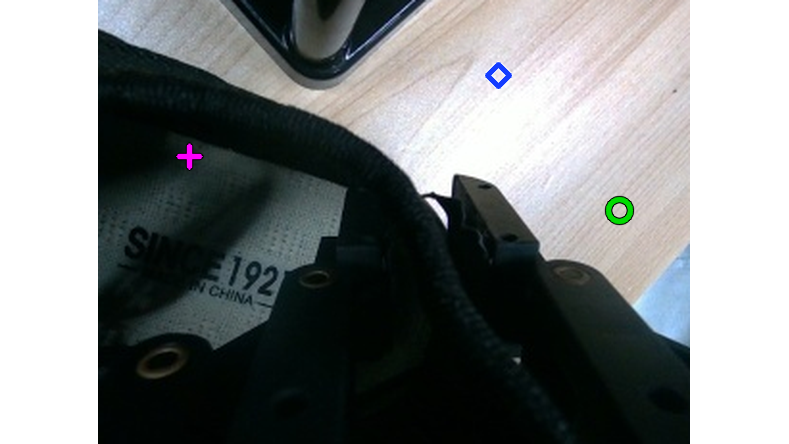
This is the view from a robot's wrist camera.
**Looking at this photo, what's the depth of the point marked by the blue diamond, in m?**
Around 0.155m.

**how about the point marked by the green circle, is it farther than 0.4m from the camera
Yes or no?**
No.

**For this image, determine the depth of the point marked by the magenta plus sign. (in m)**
It's roughly 0.114m from the lens.

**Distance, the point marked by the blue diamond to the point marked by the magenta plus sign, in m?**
About 0.110m, straight-line.

